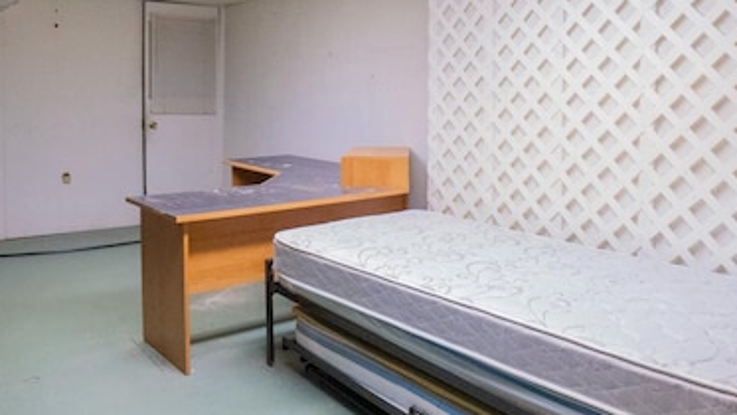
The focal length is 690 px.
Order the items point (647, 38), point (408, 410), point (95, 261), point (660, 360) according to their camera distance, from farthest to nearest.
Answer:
1. point (95, 261)
2. point (647, 38)
3. point (408, 410)
4. point (660, 360)

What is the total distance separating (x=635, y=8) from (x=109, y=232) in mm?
4421

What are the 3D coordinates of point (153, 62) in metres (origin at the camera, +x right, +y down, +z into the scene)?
(-1.86, -1.25, 5.73)

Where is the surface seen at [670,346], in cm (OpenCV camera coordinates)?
(69, 33, 171)

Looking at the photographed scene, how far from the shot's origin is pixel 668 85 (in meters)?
2.70

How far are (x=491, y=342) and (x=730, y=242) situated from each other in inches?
44.7

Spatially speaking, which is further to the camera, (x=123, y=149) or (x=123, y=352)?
(x=123, y=149)

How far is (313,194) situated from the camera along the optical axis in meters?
3.37

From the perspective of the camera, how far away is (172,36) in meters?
5.79

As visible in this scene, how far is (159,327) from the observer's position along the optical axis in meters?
3.07

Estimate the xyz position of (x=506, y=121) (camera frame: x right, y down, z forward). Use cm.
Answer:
(62, -40, 329)

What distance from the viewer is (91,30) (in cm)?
542

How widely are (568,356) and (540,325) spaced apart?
0.12 metres

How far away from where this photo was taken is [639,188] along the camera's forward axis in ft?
9.26

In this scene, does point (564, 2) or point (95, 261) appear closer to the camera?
point (564, 2)

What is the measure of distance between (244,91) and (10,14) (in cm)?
193

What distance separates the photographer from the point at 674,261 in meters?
2.74

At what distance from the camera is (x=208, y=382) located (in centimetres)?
280

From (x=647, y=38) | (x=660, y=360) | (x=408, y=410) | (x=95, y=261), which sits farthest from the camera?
(x=95, y=261)

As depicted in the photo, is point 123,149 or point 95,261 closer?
point 95,261

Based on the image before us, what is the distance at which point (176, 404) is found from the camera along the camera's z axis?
259 centimetres

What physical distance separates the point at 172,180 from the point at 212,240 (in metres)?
3.08

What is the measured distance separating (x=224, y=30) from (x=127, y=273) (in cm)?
254
